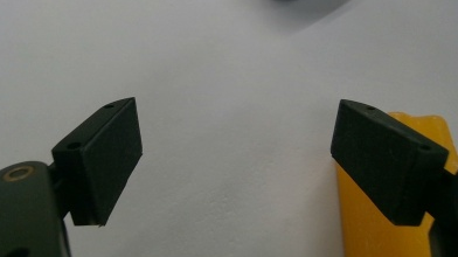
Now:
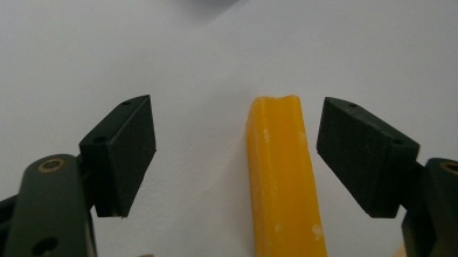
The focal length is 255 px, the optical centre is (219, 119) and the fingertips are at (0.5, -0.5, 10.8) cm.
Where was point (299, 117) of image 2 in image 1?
[448, 138]
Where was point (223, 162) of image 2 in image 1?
[308, 187]
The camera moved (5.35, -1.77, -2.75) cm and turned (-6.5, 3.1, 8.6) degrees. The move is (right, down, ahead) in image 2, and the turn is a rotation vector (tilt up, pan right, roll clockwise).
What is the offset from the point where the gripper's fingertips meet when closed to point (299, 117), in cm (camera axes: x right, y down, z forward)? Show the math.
Match in image 1: (448, 138)
Lens distortion: small
Without the rotation = (448, 138) rotated by (6.5, -3.1, -8.6) degrees = (424, 77)
Parallax in x = 424 - 299 = 125 px
Pixels from centre = 424 - 219 = 205 px
Depth = (focal length * move right - pixels from centre * move ahead) / parallax = (255 * 5.35 - 205 * (-2.75)) / 125 = (1364.25 - (-563.75)) / 125 = 1928 / 125 = 15.4 cm
Right of the camera = (x - centre x) * depth / focal length = (299 - 219) * 15.4 / 255 = 4.8 cm
Down from the camera = (y - centre y) * depth / focal length = (117 - 119) * 15.4 / 255 = -0.1 cm
Offset = (right, down, depth) - fingertips = (4.8, -0.1, 15.4) - (0.5, -0.5, 10.8) = (4.3, 0.4, 4.6) cm
Between the fingers? no
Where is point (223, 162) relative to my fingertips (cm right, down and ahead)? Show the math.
Match in image 1: (308, 187)
Lens distortion: small
Without the rotation = (308, 187) rotated by (6.5, -3.1, -8.6) degrees = (298, 144)
Parallax in x = 298 - 223 = 75 px
Pixels from centre = 298 - 219 = 79 px
Depth = (focal length * move right - pixels from centre * move ahead) / parallax = (255 * 5.35 - 79 * (-2.75)) / 75 = (1364.25 - (-217.25)) / 75 = 1581.5 / 75 = 21.1 cm
Right of the camera = (x - centre x) * depth / focal length = (223 - 219) * 21.1 / 255 = 0.3 cm
Down from the camera = (y - centre y) * depth / focal length = (162 - 119) * 21.1 / 255 = 3.6 cm
Offset = (right, down, depth) - fingertips = (0.3, 3.6, 21.1) - (0.5, -0.5, 10.8) = (-0.2, 4.1, 10.3) cm
Between the fingers? no
